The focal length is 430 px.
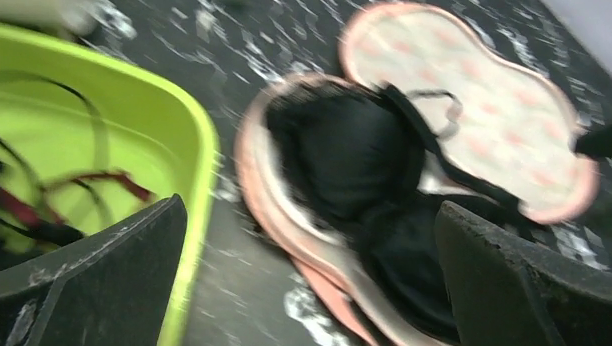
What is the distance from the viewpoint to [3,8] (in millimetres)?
287

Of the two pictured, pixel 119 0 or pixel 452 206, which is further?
pixel 119 0

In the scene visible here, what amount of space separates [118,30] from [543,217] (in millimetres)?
453

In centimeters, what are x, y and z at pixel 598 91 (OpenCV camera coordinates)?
(37.7, -10.5, 54.1)

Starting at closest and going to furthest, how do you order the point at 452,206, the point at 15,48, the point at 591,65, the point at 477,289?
the point at 477,289
the point at 452,206
the point at 15,48
the point at 591,65

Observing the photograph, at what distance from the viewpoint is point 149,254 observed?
0.120m

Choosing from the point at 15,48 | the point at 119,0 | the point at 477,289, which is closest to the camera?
the point at 477,289

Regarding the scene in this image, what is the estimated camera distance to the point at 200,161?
29.1 cm

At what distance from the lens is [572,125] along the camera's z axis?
49.5cm

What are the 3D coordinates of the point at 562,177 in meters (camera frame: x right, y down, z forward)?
(0.281, 0.005, 0.465)

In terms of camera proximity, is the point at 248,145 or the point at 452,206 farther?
the point at 248,145

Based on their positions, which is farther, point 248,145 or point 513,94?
point 513,94

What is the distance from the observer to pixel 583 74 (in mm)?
546

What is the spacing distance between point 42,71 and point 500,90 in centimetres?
45.6

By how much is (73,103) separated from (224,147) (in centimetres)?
12.2

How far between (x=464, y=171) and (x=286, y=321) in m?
0.214

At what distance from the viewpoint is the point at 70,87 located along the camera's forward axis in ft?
1.042

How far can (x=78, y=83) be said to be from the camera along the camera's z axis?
314mm

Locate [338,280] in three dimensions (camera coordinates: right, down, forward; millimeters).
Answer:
(26, 86, 350)

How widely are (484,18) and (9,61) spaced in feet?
1.686

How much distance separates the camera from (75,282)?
0.276 feet

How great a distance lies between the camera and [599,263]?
0.435 metres

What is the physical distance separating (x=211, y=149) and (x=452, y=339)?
0.224 metres
